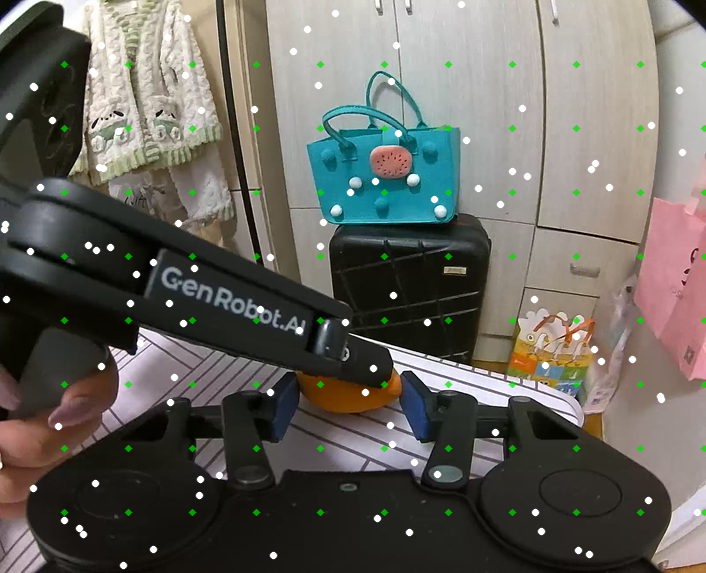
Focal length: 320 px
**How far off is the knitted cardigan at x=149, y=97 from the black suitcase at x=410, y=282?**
Approx. 36.2 inches.

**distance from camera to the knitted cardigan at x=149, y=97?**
Approx. 27.5 inches.

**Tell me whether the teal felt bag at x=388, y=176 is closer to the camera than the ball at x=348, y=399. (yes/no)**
No.

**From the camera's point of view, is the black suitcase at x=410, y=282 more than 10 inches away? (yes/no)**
Yes.

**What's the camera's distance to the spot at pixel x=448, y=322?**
Approx. 28.5 inches.

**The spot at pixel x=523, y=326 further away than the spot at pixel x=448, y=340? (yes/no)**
Yes.

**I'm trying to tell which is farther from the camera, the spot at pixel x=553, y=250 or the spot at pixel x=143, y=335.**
The spot at pixel x=553, y=250.

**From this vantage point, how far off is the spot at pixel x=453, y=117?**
Approx. 26.3 inches.

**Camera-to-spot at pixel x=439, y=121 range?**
Approx. 26.9 inches.

